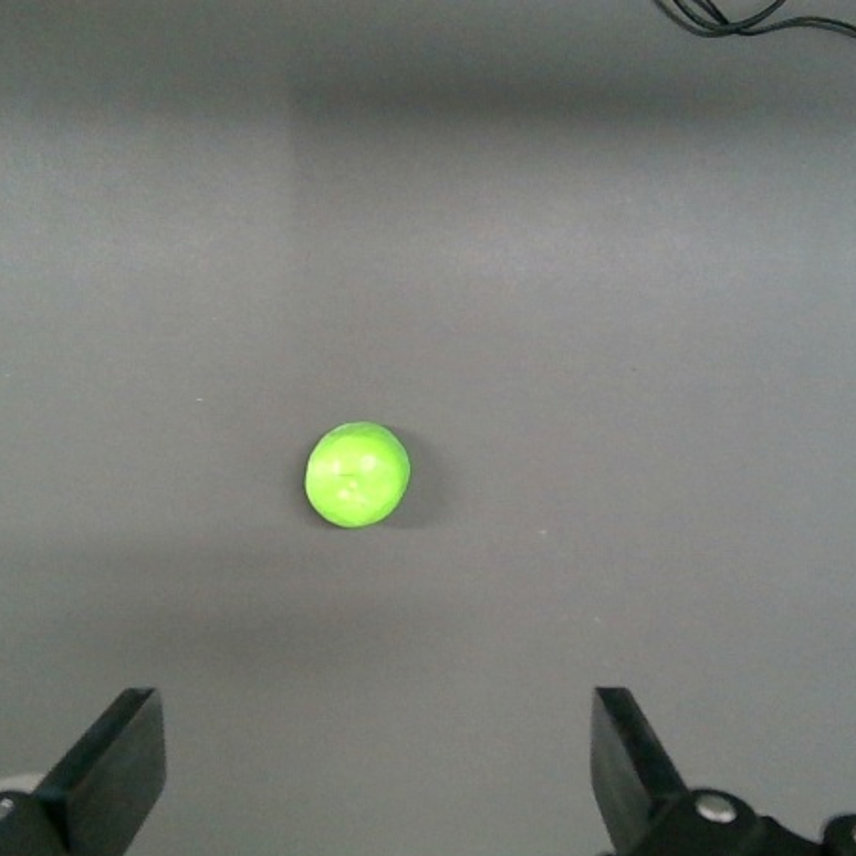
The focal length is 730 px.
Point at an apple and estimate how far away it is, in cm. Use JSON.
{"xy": [358, 475], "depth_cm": 51.4}
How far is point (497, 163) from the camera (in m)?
0.542
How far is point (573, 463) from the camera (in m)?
0.578
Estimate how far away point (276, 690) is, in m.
0.616
